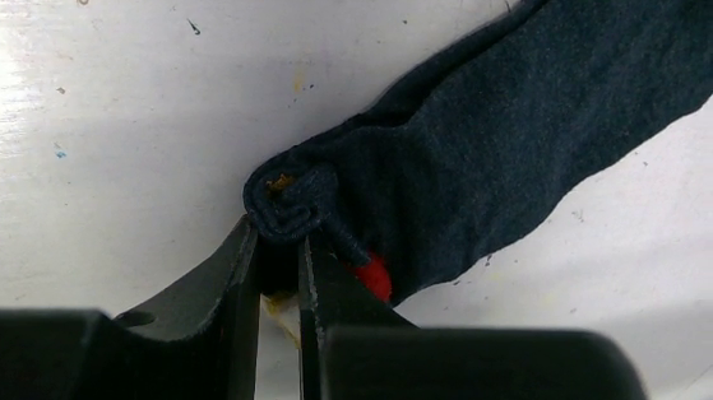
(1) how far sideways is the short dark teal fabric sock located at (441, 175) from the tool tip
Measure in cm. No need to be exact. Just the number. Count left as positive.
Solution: -5
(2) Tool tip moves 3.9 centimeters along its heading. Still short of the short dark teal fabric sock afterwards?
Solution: no
